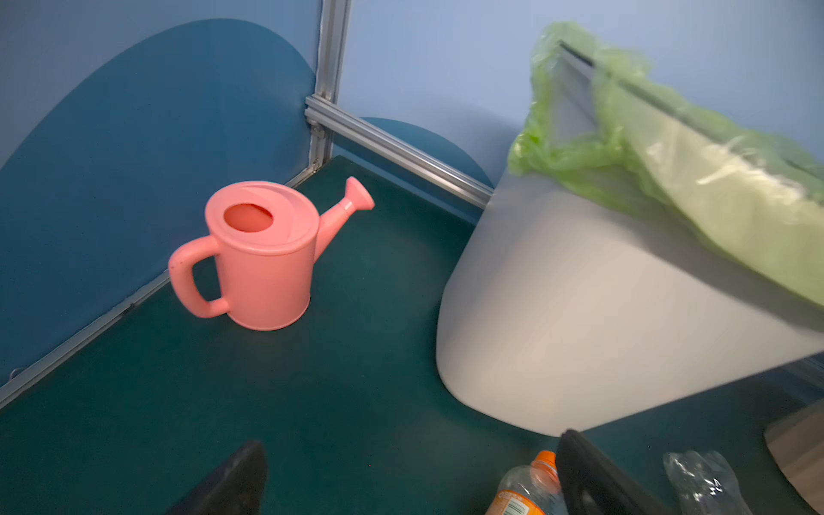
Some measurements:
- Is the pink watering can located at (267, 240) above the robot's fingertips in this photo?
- Yes.
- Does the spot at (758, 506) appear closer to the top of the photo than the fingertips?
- No.
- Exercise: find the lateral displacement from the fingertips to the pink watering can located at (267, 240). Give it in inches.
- It comes to 4.5 in left.
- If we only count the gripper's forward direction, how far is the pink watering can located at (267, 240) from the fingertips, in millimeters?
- 175 mm forward.
